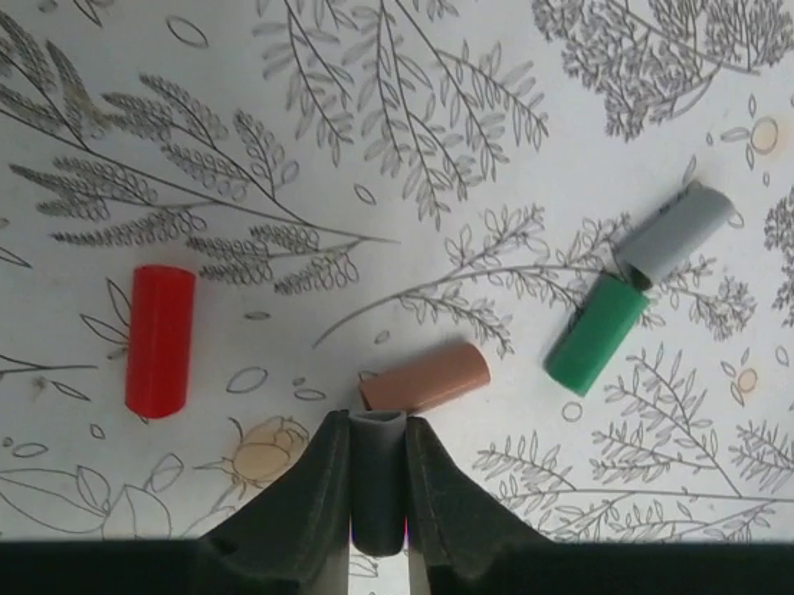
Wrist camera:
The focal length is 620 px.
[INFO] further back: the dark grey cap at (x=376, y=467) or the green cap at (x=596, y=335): the green cap
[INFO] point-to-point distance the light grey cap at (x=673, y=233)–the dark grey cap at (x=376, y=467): 4 inches
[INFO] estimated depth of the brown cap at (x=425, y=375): 6 inches
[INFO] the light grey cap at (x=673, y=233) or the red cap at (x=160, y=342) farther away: the light grey cap
